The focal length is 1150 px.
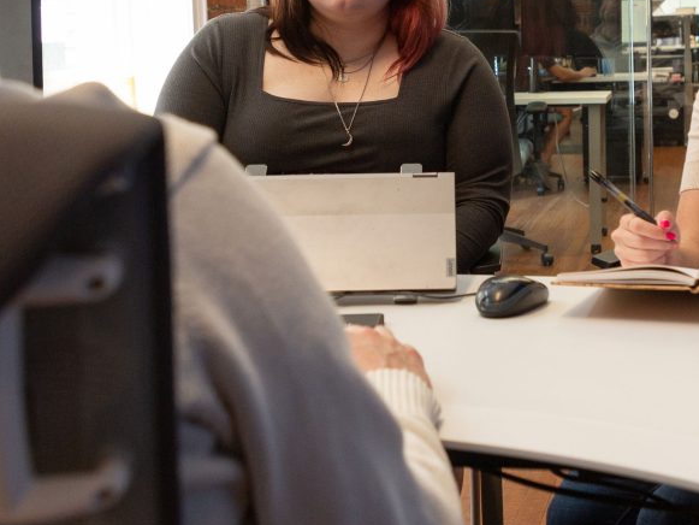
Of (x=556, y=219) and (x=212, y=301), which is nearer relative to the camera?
(x=212, y=301)

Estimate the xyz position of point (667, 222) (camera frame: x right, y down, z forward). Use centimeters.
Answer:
(45, -6, 163)

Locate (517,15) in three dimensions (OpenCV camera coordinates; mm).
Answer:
(811, -1190, 5440)

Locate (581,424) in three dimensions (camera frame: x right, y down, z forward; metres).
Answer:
(0.22, 0.15, 1.09)

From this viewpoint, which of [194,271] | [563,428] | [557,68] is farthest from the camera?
[557,68]

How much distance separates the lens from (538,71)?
17.9ft

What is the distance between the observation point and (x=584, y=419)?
1109 millimetres

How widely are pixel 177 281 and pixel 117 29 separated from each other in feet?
17.4

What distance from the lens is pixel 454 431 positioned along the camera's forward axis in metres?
1.11

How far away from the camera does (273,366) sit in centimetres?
62

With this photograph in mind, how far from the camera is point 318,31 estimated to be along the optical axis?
92.2 inches

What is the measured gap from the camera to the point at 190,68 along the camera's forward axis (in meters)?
2.30

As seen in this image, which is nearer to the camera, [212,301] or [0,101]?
[0,101]

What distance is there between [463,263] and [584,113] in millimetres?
3521

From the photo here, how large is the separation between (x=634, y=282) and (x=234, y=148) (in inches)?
40.9

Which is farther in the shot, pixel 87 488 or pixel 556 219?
pixel 556 219

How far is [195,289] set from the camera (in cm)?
59

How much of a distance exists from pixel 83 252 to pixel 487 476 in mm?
1389

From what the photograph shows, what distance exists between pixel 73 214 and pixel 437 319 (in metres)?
1.10

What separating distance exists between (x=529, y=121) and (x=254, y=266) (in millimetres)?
5063

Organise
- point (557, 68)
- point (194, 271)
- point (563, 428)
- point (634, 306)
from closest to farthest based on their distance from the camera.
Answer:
point (194, 271)
point (563, 428)
point (634, 306)
point (557, 68)

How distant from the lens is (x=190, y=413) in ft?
1.98

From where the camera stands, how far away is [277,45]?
2342 mm
